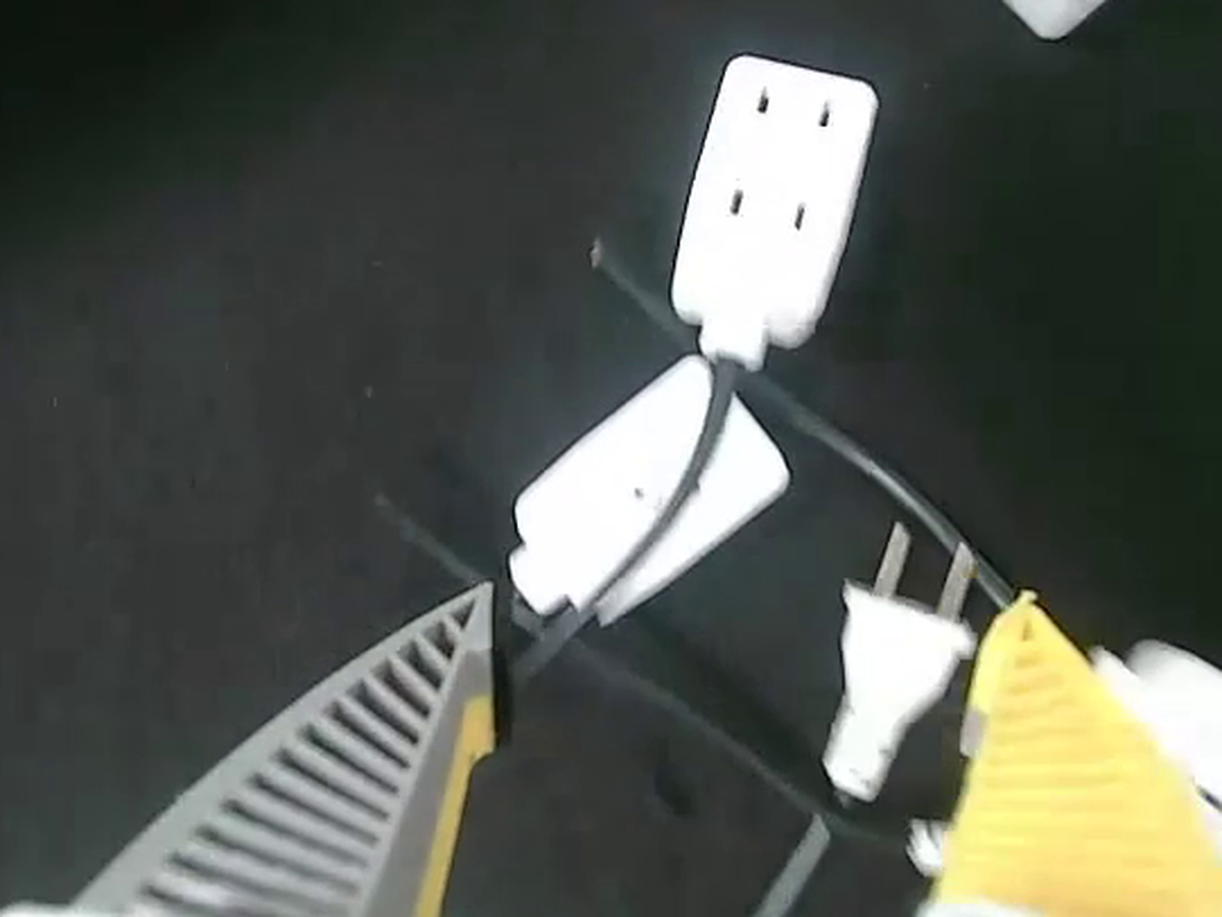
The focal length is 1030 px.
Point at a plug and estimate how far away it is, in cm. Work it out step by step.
Position in the image: (904, 649)
Endpoints: (843, 658), (953, 670)
Size in pixels = sqrt((953 - 843)**2 + (670 - 658)**2) = 111 px
Real size ~ 2.1 cm
Distance from the camera = focal length * real size / size in pixels = 1030 * 2.1 / 111 = 19.5 cm
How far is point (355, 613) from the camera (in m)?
0.222
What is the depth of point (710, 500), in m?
0.196
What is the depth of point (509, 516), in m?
0.218
